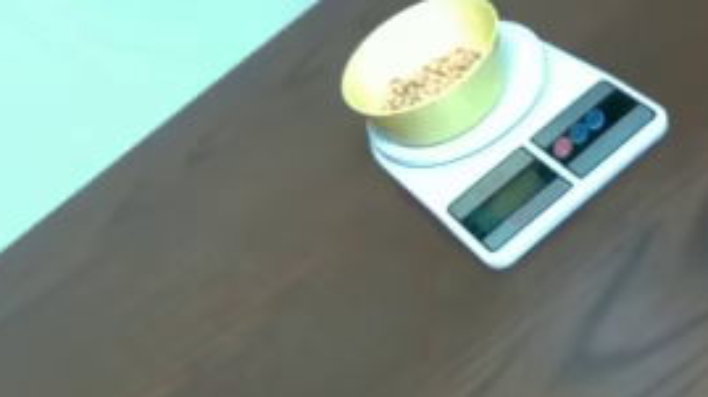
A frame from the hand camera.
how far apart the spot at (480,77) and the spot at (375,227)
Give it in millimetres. 139
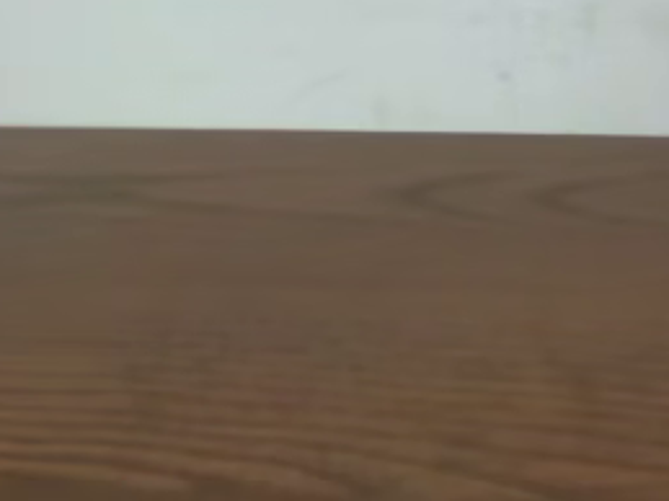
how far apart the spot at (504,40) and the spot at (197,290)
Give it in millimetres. 277
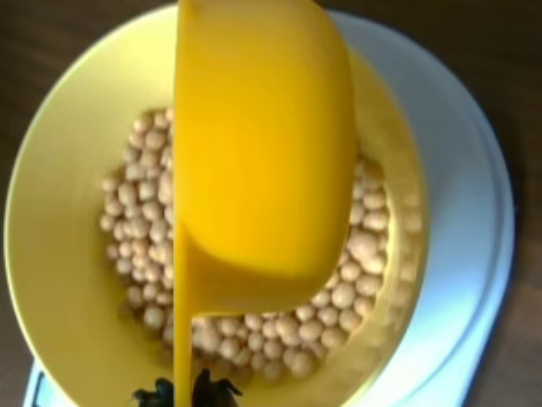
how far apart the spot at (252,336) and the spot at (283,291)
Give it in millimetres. 86
